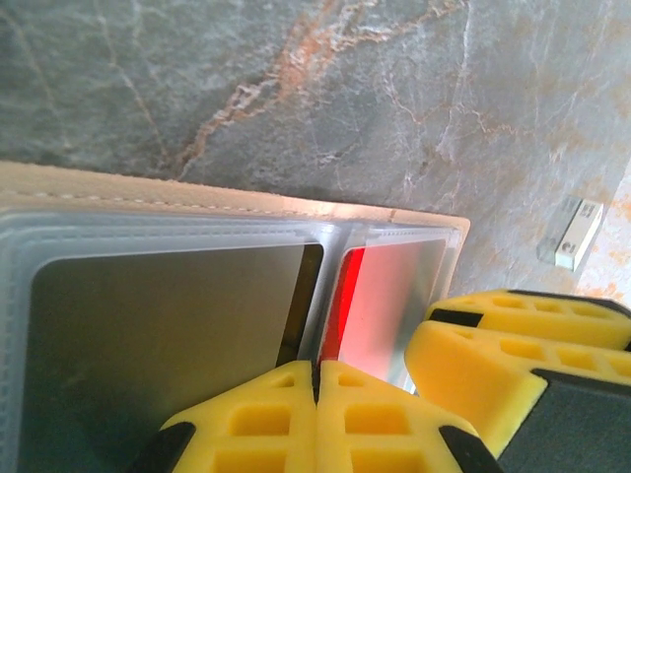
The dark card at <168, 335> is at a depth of 2.6 inches.
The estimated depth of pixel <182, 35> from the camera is 2.1 inches.
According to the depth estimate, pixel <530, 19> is 5.2 inches from the camera.
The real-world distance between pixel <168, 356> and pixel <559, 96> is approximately 8.2 inches.
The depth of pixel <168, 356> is 2.6 inches.
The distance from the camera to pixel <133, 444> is 2.6 inches.
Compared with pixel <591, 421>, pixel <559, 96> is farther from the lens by 4.0 inches.
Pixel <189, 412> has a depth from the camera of 2.7 inches.
